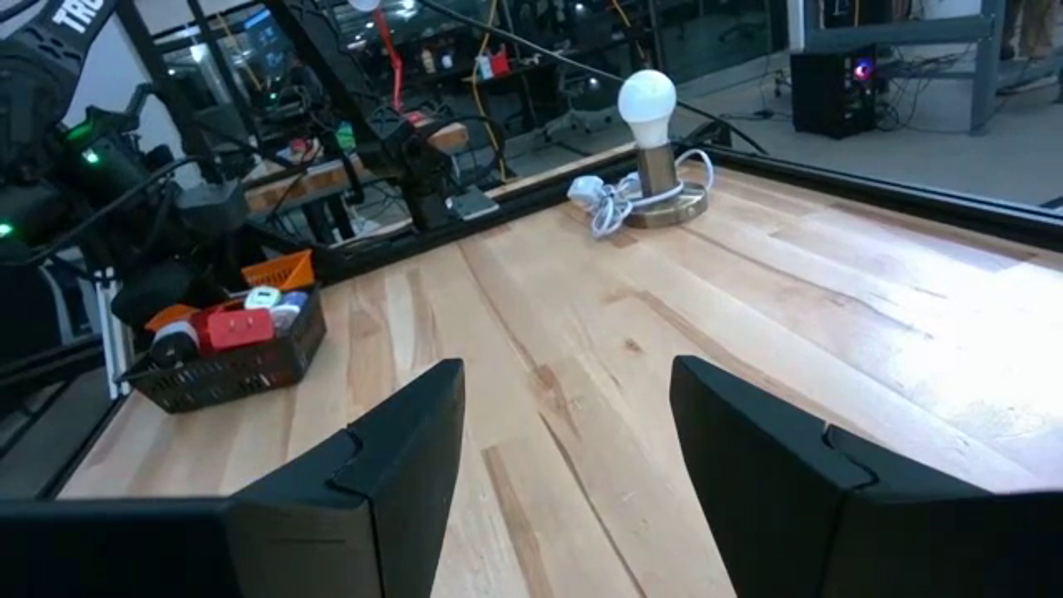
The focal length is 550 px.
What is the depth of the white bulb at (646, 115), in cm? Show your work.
Real size ≈ 8.1 cm
Opposite edges: (646, 70), (646, 148)
Size in pixels = 148 - 70 = 78 px
Depth = focal length * real size / size in pixels = 550 * 8.1 / 78 = 57.1 cm
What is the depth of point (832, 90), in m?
3.064
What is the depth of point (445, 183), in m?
0.703
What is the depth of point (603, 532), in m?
0.262
